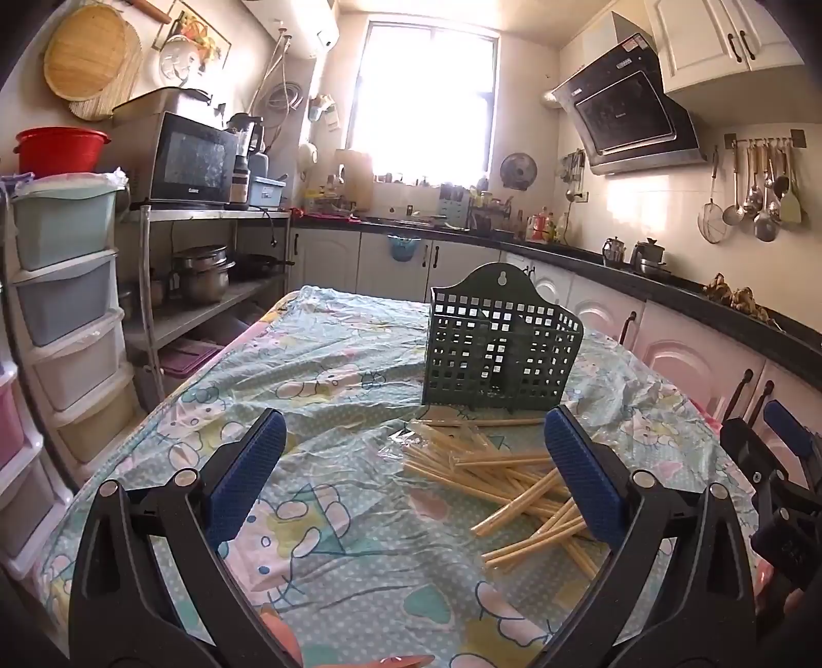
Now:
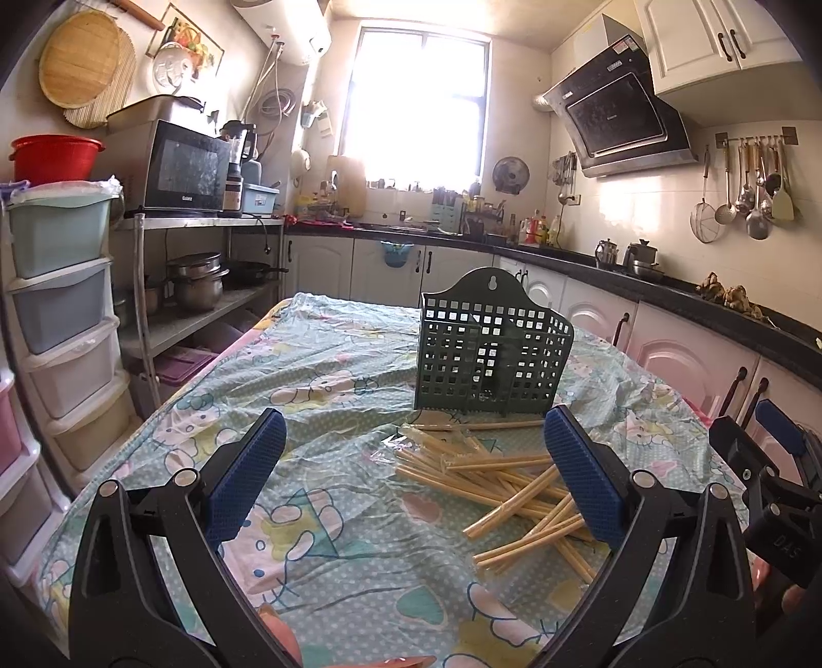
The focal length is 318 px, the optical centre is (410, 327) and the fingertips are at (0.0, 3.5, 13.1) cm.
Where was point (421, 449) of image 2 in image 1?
[429, 445]
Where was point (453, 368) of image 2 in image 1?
[461, 363]
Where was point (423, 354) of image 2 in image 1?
[431, 349]
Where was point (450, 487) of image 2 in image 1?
[459, 484]
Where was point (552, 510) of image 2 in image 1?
[559, 509]
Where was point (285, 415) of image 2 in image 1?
[292, 409]
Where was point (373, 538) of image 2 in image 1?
[380, 535]
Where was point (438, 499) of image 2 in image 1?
[446, 496]
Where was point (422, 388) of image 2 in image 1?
[430, 383]
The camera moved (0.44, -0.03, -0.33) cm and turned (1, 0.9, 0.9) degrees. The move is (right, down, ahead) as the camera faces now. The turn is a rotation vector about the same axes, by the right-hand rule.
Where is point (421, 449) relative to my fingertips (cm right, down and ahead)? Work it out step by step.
Match in image 1: (429, 445)
Lens distortion: small
With the camera's turn undone = (429, 445) rotated by (-1, -0.9, -0.9) degrees = (426, 451)
Shift in x = 426 - 421 = 5 px, too small to triangulate
Depth by eye ≈ 28.4 cm
Right of the camera ≈ 1.1 cm
Down from the camera ≈ 11.5 cm
Offset = (right, down, depth) - fingertips = (1.1, 11.5, 28.4) - (0.0, 3.5, 13.1) = (1.1, 8.0, 15.3) cm
Would the fingertips close on that exact spot? no
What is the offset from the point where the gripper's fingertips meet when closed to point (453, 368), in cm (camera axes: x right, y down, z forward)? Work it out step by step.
Match in image 1: (461, 363)
Lens distortion: small
With the camera's turn undone = (461, 363) rotated by (-1, -0.9, -0.9) degrees = (457, 368)
Shift in x = 457 - 453 = 4 px, too small to triangulate
Depth by eye ≈ 34.8 cm
Right of the camera = (x - centre x) * depth / focal length = (453 - 410) * 34.8 / 318 = 4.7 cm
Down from the camera = (y - centre y) * depth / focal length = (368 - 327) * 34.8 / 318 = 4.5 cm
Offset = (right, down, depth) - fingertips = (4.7, 4.5, 34.8) - (0.0, 3.5, 13.1) = (4.7, 1.0, 21.7) cm
Would the fingertips close on that exact spot? no
